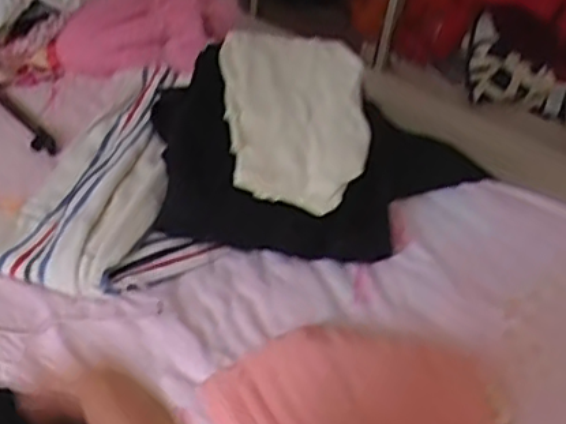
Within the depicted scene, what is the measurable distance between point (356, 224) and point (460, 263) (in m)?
0.162

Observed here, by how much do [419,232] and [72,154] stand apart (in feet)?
1.734

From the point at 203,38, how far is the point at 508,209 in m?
0.555

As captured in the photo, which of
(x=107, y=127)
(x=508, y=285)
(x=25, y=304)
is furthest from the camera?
(x=107, y=127)

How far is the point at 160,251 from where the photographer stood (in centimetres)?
101.1

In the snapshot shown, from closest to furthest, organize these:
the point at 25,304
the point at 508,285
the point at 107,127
the point at 25,304, the point at 508,285, the point at 107,127

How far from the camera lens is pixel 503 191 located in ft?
3.950

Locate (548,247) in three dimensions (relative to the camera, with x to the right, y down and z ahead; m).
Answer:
(0.384, 0.051, 1.116)

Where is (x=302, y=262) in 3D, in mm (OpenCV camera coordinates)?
(26, 70, 1059)

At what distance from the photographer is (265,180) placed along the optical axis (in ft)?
3.347

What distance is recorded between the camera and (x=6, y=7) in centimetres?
117.1

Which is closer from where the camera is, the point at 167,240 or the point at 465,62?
the point at 167,240

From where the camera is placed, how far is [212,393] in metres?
0.894

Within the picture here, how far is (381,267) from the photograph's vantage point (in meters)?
1.052

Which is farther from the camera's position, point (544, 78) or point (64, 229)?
point (544, 78)

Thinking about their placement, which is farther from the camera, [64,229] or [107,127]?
[107,127]

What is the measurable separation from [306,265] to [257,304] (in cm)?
9.9

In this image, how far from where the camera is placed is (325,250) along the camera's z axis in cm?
105.3

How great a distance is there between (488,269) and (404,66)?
38.80 inches

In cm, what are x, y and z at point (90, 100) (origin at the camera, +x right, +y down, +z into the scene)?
(-31.2, -18.1, 124.1)

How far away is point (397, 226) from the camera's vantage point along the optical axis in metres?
1.105

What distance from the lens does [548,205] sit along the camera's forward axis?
47.49 inches

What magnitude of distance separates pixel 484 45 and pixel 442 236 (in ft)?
2.616
